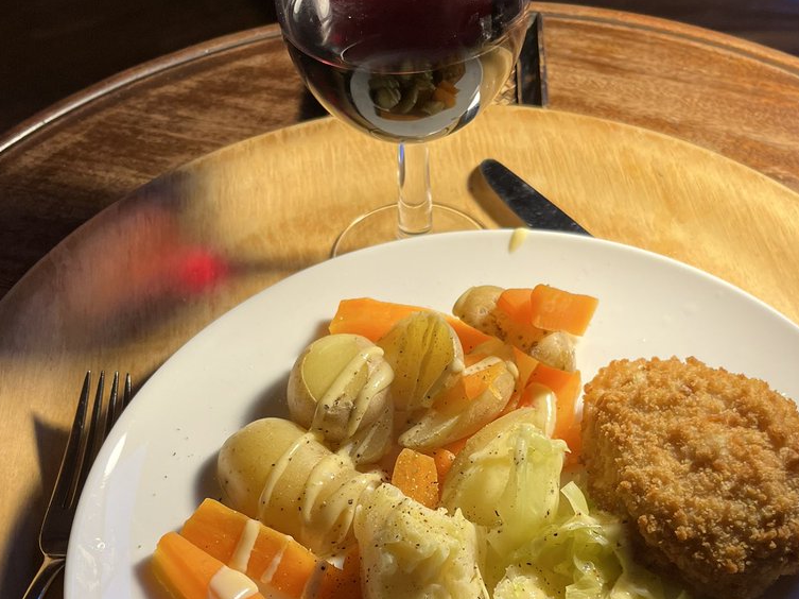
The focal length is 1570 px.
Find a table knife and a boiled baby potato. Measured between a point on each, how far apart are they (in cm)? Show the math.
Table knife: pixel (525, 200), depth ~ 61.4 cm
Boiled baby potato: pixel (293, 483), depth ~ 48.2 cm
Difference in the image plane ~ 13.2 cm
Depth difference = 61.4 - 48.2 = 13.2 cm
Straight-line distance = sqrt(difference in the image plane**2 + depth difference**2) = sqrt(13.2**2 + 13.2**2) = 18.7 cm
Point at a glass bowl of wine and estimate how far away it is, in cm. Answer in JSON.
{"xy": [401, 16], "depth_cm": 50.9}
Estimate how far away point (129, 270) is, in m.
0.59
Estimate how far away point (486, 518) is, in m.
0.48
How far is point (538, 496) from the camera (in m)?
0.48
